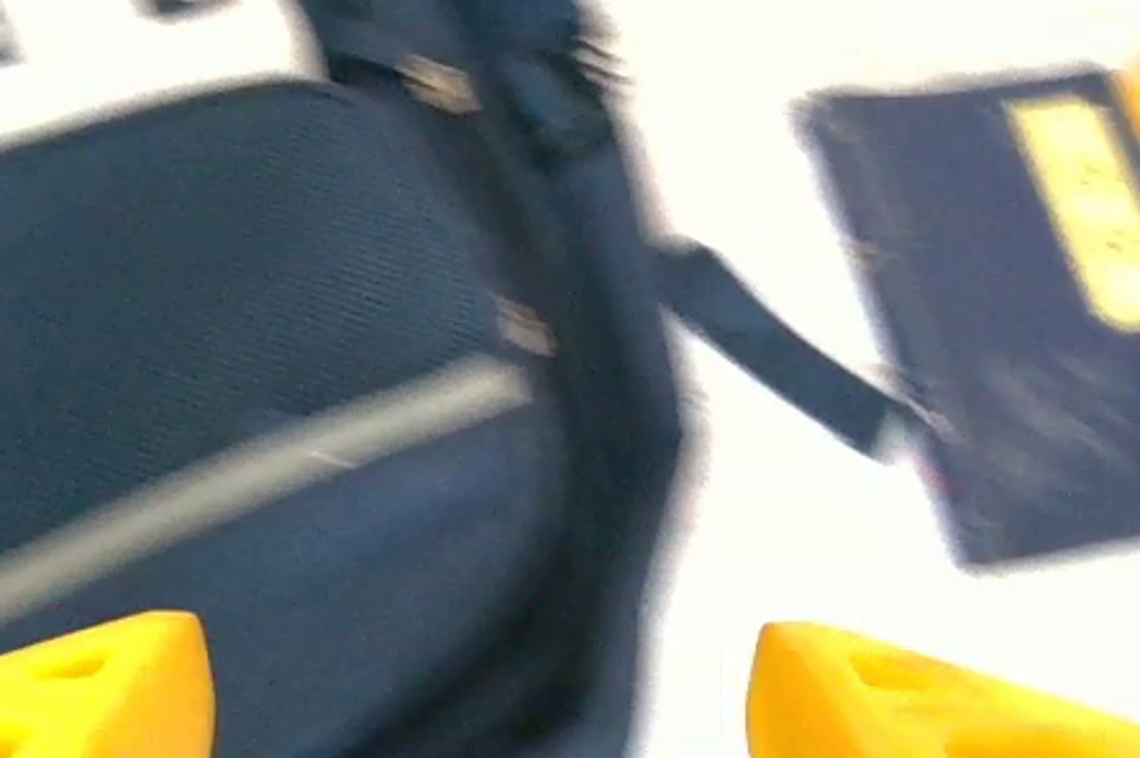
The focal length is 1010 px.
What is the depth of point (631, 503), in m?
0.229
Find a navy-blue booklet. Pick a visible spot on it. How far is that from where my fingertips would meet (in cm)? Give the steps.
Where the fingertips would meet: at (480, 671), depth ≈ 9.5 cm
Navy-blue booklet: at (1074, 377), depth ≈ 34.9 cm
Ahead = object depth - fingertip depth = 34.9 - 9.5 = 25.4 cm
Right of the fingertips ≈ 21.1 cm
Down from the fingertips ≈ -2.3 cm
Distance = √(ahead² + right² + down²) = √(25.4² + 21.1² + (-2.3)²) = 33.1 cm
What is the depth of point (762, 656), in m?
0.092
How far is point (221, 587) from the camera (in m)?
0.212
